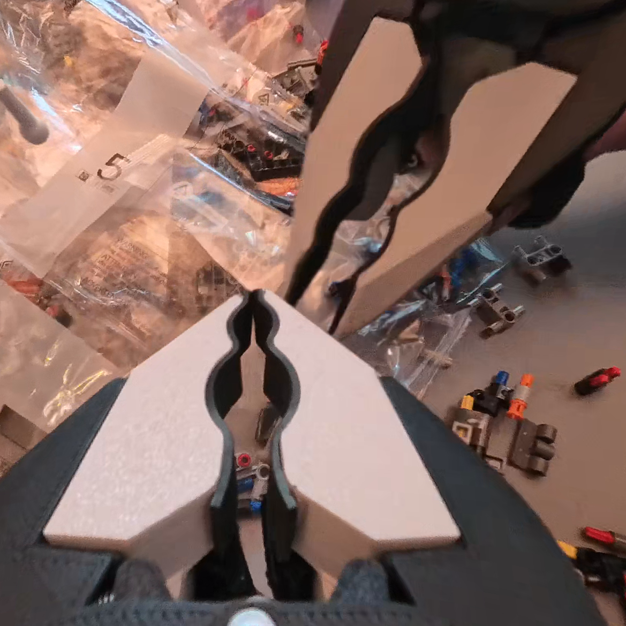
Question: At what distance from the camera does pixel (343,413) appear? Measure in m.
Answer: 0.086 m.

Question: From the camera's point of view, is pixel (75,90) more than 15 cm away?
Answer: Yes.

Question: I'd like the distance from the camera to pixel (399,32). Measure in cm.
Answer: 15.2 cm.

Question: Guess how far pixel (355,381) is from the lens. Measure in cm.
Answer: 9.5 cm.

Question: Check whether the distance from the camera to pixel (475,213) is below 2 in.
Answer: No.

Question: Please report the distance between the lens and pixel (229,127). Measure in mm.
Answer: 262 mm.

